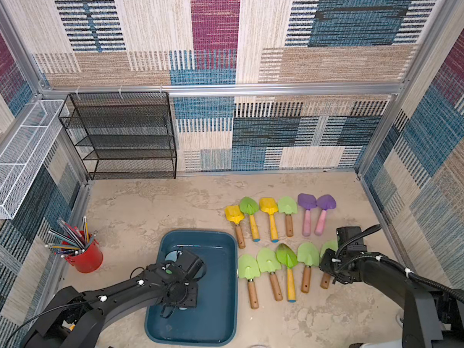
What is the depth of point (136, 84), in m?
0.955
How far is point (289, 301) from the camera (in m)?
0.881
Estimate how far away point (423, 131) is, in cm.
90.0
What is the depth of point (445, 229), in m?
0.830
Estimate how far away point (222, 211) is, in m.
1.102
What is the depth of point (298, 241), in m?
1.035
